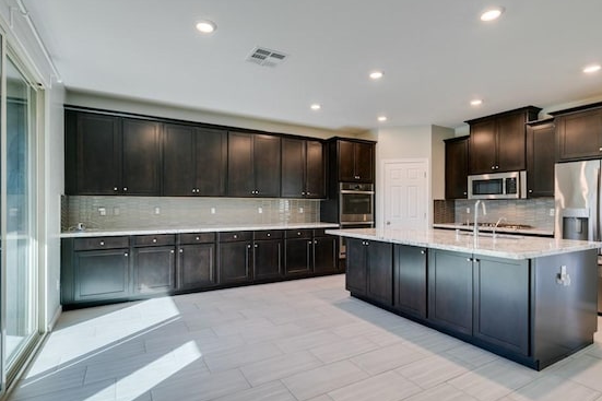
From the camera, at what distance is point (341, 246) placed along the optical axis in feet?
19.7

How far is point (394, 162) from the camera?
6.26 meters

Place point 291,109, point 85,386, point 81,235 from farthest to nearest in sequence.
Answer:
point 291,109, point 81,235, point 85,386

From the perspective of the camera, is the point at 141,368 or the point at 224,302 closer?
the point at 141,368

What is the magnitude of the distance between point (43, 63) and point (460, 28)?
3.82 m

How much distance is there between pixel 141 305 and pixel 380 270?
9.96 feet

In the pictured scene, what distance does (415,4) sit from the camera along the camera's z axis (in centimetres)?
239

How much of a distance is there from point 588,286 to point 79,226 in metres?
5.71

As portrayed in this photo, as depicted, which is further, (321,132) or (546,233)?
(321,132)

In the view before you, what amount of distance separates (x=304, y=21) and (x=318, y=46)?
1.45 feet

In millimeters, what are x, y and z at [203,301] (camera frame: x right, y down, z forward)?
(-1290, 1338, 4348)

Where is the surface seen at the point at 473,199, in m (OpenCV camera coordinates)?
(3.12, -0.02, 5.81)

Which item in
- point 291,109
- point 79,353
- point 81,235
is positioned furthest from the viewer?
point 291,109

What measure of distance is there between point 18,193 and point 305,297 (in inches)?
129

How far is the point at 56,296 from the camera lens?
12.0 ft

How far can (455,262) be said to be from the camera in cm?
302

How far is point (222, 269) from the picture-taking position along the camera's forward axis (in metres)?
4.92

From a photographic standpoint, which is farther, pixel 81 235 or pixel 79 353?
pixel 81 235

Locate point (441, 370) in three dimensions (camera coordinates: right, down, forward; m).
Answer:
(1.08, 1.30, 2.47)

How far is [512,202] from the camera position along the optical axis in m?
5.38

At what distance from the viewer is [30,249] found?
3058 millimetres

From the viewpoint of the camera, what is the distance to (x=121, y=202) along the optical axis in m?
4.80

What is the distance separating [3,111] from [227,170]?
314 centimetres
